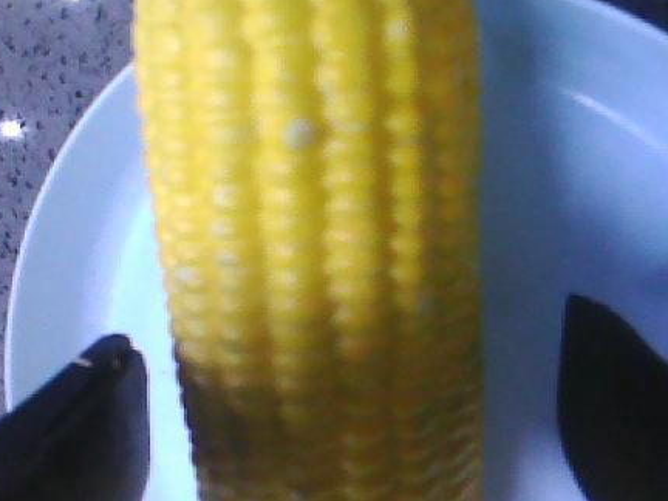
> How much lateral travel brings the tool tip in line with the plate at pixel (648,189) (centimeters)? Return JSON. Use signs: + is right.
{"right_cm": 5.0}
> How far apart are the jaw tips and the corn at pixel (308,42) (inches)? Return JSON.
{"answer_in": 2.1}
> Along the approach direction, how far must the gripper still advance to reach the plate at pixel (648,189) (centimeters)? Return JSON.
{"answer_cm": 2.6}
